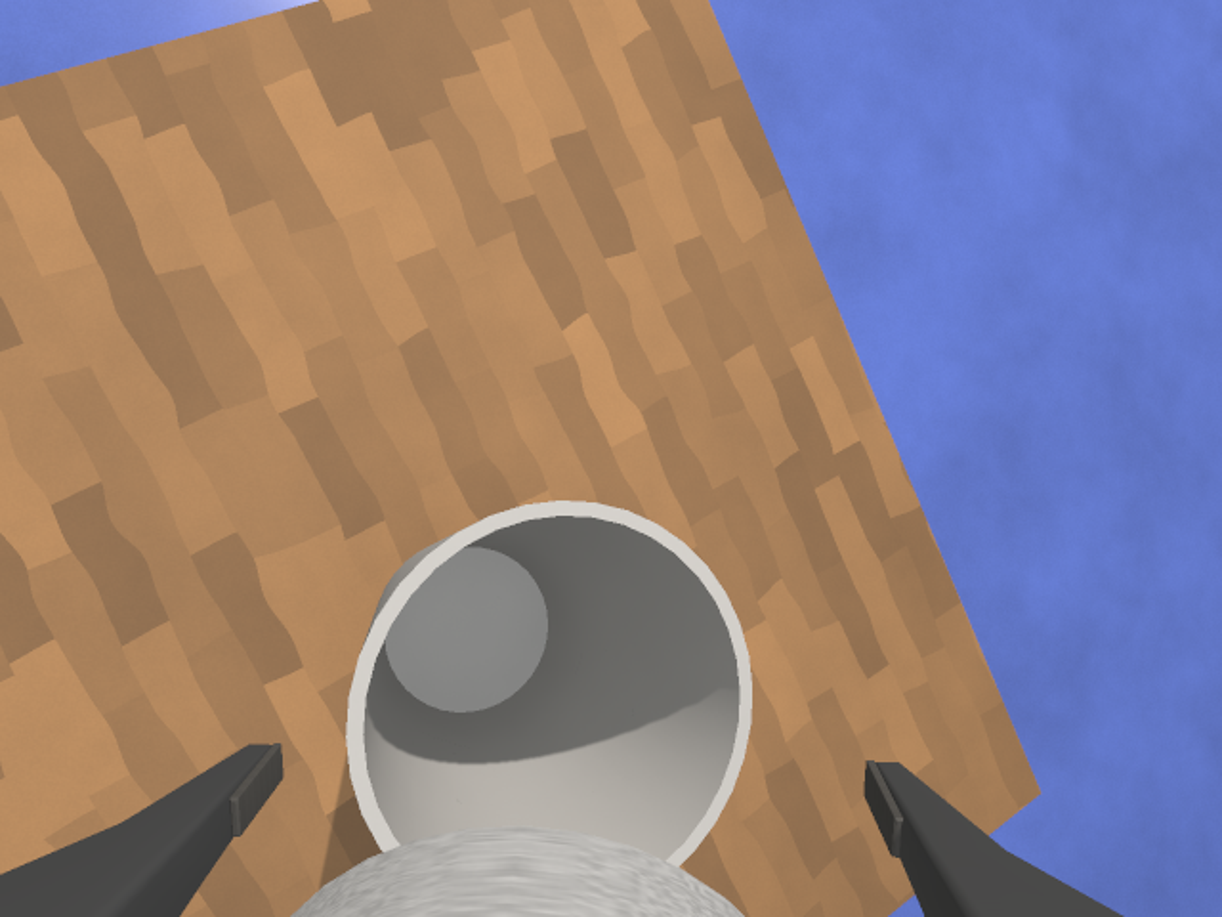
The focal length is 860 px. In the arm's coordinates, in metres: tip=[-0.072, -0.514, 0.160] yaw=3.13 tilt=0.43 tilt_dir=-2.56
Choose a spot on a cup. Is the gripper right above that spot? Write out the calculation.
Cup: at (552, 684)
Where the gripper would land: (454, 646)
Error right in the image ≈ 0.028 m
Error up in the image ≈ -0.010 m
Image right, in the arm's axes = (cos(yaw), sin(yaw)) = (cos(3.13), sin(3.13)) = (-1.000, 0.012)
Image up, in the arm's axes = (-sin(yaw), cos(yaw)) = (-0.012, -1.000)
Move = error right * image right + error up * image up = 0.028 * (-1.000, 0.012) + (-0.010) * (-0.012, -1.000) = (-0.028, 0.010) m
Goal = tip + move = (-0.072, -0.514) + (-0.028, 0.010) = (-0.100, -0.504) m
Distance to move = sqrt((-0.028)^2 + 0.010^2) = 0.030 m
Lined up (within 0.02 m)? 0.030 >= 0.02, so no
